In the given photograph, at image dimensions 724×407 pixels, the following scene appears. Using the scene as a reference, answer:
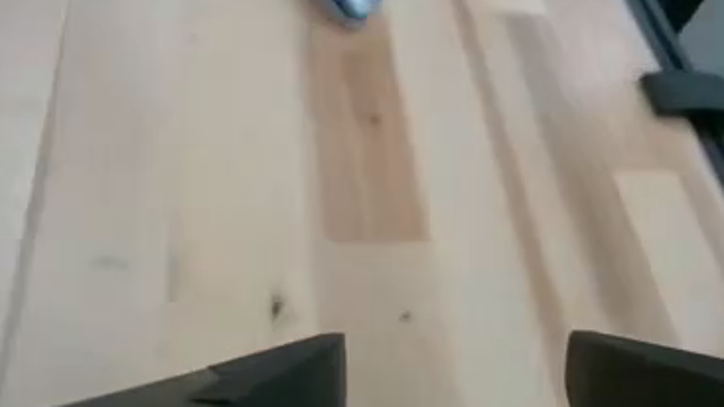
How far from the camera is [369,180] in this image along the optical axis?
0.242m

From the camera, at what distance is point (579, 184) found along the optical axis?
0.260 meters

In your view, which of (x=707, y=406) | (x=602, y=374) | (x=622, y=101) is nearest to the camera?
(x=707, y=406)

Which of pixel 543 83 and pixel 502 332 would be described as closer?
pixel 502 332

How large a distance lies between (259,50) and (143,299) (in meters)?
0.123

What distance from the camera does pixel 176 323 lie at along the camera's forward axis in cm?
19.5

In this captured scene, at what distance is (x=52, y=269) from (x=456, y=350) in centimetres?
12.8

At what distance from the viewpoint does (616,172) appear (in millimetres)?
269

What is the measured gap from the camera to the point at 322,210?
230mm

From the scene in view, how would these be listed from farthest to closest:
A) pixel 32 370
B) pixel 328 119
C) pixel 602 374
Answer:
1. pixel 328 119
2. pixel 32 370
3. pixel 602 374

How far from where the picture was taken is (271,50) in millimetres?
276

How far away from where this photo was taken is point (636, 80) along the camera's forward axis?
311 mm

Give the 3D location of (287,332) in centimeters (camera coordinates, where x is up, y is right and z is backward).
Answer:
(-4.1, -2.3, -19.9)

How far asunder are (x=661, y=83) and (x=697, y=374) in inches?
10.39

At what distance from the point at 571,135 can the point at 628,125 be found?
3.3 cm

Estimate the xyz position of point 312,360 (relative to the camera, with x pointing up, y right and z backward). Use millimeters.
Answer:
(-22, -7, -87)

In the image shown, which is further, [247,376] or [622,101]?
[622,101]

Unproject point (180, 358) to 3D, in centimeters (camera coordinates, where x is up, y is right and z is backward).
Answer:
(-4.6, -5.3, -18.9)

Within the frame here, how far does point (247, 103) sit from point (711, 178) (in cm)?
20.4

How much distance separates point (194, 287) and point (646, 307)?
0.160m

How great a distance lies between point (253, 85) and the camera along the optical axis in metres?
0.261

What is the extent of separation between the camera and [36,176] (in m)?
0.219

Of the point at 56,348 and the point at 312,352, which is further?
the point at 56,348
